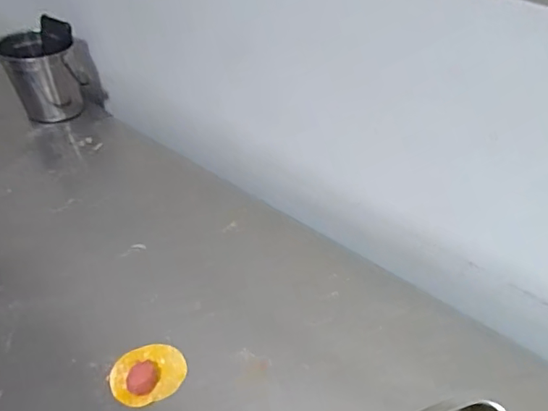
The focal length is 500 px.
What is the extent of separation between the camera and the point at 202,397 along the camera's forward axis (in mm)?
597

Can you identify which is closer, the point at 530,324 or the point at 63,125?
the point at 530,324

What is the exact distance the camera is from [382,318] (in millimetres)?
651

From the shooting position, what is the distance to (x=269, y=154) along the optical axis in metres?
1.49

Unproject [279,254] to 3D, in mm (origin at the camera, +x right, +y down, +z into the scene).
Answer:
(11, 76, 766)

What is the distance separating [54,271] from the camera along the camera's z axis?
2.590 feet

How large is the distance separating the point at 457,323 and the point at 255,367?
0.27 m

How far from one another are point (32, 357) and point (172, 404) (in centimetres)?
19.2

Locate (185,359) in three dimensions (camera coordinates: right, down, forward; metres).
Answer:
(-0.108, 0.195, 0.643)

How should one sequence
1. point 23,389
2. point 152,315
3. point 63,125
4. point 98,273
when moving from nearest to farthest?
point 23,389 < point 152,315 < point 98,273 < point 63,125

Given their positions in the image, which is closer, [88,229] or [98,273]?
[98,273]

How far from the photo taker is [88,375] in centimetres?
62.5

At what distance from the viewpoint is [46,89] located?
40.81 inches

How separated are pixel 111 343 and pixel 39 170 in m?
0.44

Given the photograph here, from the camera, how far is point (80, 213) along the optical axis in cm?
90.1

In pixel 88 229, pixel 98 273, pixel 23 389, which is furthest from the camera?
pixel 88 229

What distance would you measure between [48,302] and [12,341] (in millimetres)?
75

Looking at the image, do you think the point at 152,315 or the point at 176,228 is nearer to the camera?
the point at 152,315

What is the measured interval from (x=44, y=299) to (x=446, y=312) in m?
0.56

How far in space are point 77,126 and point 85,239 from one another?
283mm

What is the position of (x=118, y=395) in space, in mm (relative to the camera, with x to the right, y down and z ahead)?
(-177, 222, 602)

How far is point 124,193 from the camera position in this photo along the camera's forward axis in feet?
3.00

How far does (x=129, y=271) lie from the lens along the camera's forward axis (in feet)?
2.50
